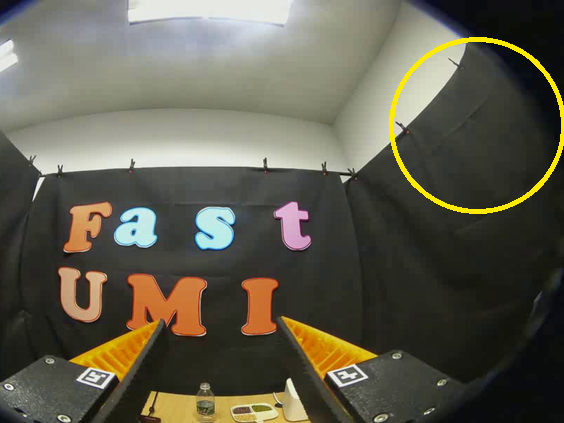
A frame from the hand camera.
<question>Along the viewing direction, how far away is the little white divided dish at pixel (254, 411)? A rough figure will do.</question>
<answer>It's 0.50 metres away.</answer>
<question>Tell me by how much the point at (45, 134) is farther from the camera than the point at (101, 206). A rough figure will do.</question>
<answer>Roughly 0.40 metres farther from the camera.</answer>
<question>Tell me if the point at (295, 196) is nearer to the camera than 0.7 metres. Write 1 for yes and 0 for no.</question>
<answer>0</answer>
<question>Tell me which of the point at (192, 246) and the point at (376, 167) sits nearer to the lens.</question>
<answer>I'd say the point at (192, 246).</answer>
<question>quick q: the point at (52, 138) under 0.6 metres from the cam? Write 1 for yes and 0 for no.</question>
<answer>0</answer>
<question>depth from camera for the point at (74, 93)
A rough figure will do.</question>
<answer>I'd say 1.26 metres.</answer>
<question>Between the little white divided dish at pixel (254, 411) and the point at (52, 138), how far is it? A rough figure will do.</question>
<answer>Straight line: 2.74 metres.</answer>
